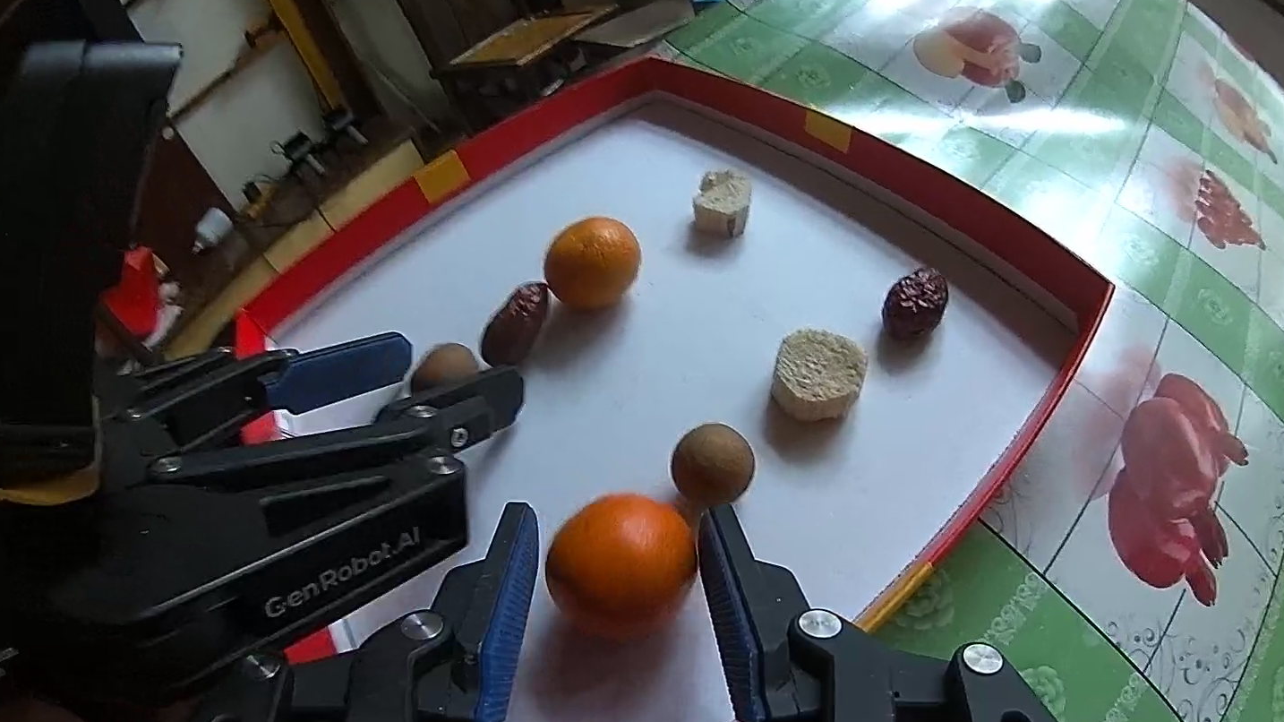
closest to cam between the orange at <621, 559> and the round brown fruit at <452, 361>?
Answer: The orange
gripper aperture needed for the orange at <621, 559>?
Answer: 0.032 m
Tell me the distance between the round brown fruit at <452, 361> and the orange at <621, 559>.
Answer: 0.093 m
